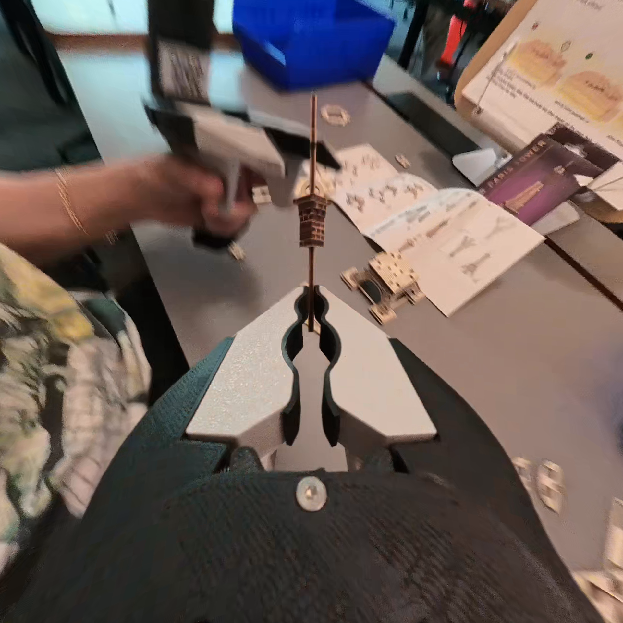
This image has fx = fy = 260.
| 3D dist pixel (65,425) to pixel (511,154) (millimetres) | 625 |
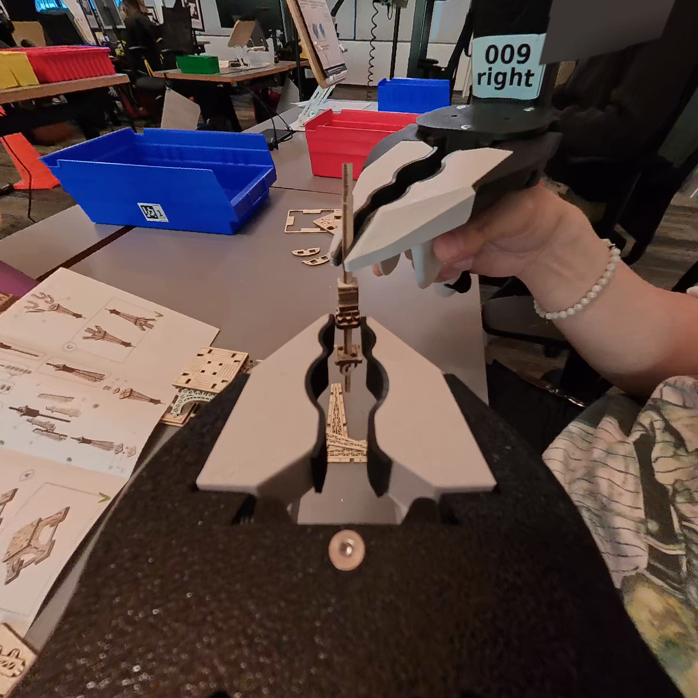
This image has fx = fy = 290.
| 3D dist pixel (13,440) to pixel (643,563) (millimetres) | 444 |
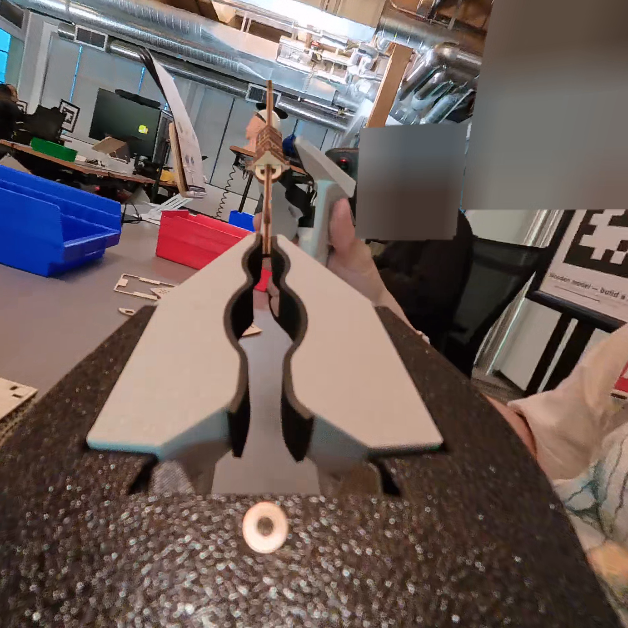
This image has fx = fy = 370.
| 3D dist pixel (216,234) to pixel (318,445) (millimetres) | 750 |
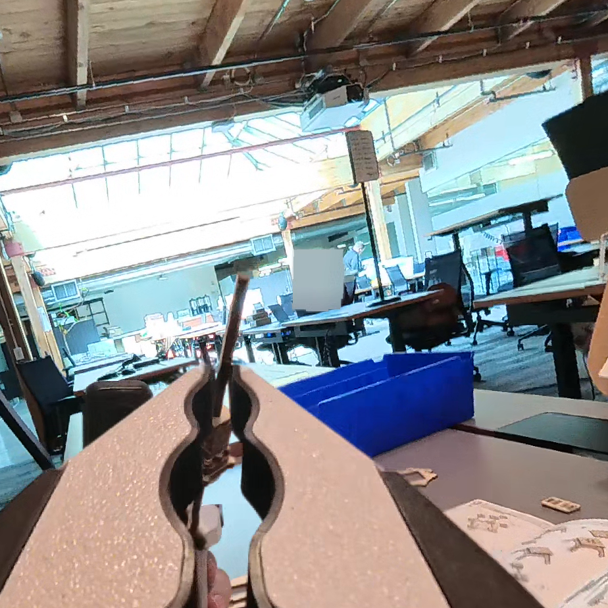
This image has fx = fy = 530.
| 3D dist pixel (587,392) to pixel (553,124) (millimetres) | 1773 |
